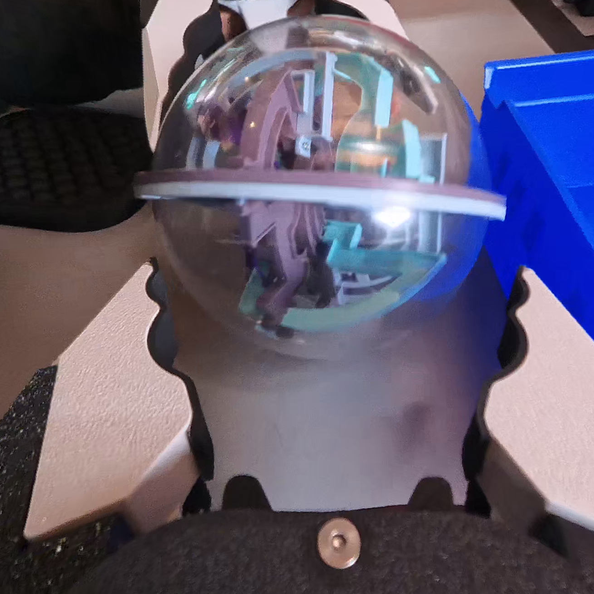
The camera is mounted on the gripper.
**Question:** Which is closest to the camera between the spot at pixel column 54, row 332 and the spot at pixel column 451, row 454?
**Answer:** spot at pixel column 451, row 454

**Question:** Which is closest to the camera between the spot at pixel column 27, row 395 and the spot at pixel column 431, row 256?
**Answer:** spot at pixel column 27, row 395

**Question:** Which is closest to the camera between the spot at pixel column 226, row 48 and the spot at pixel column 228, row 575?
**Answer:** spot at pixel column 228, row 575

**Question:** Tell me how far into the scene the spot at pixel column 383, row 191 sits, measured from the camera. I need it in cm.
**Answer:** 9.8

